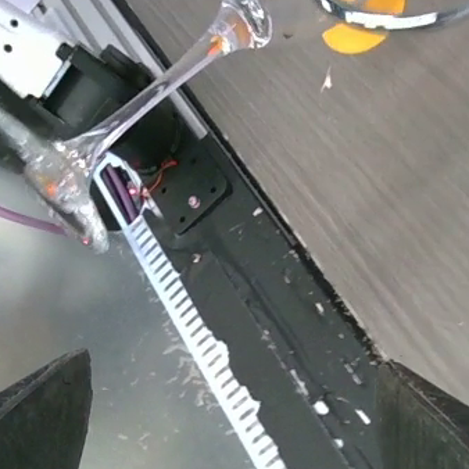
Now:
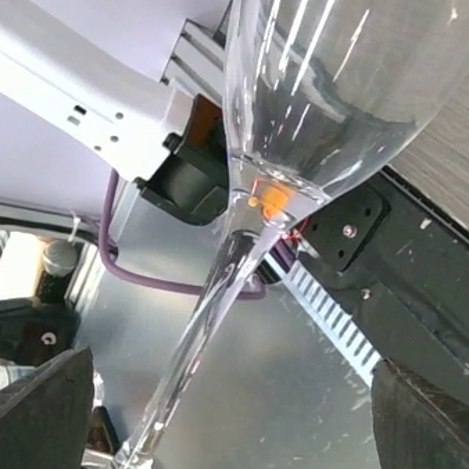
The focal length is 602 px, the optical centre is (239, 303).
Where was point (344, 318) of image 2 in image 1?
[173, 275]
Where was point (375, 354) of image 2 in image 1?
[193, 310]
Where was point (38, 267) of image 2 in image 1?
out of view
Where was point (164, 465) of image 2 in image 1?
out of view
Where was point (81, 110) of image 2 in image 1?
out of view
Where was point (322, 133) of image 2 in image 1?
moved
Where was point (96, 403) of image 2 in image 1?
out of view
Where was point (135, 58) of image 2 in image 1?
out of view
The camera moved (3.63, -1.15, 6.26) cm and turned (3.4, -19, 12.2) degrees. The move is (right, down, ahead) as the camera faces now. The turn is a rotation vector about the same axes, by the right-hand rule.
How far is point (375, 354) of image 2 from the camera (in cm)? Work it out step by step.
Same point in image 1: (193, 310)
Lens distortion: small
Without the rotation = (193, 310) rotated by (-3.4, 19, -12.2) degrees = (401, 335)
Shift in x = 401 - 375 = 26 px
Pixels from centre = 401 - 239 = 162 px
Depth = (focal length * move right - pixels from centre * move ahead) / shift = (602 * 3.63 - 162 * 6.26) / 26 = (2185.26 - 1014.12) / 26 = 1171.14 / 26 = 45.0 cm
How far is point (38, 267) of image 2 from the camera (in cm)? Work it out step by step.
Same point in image 1: out of view, so can't triangulate
Depth ≈ 93.9 cm
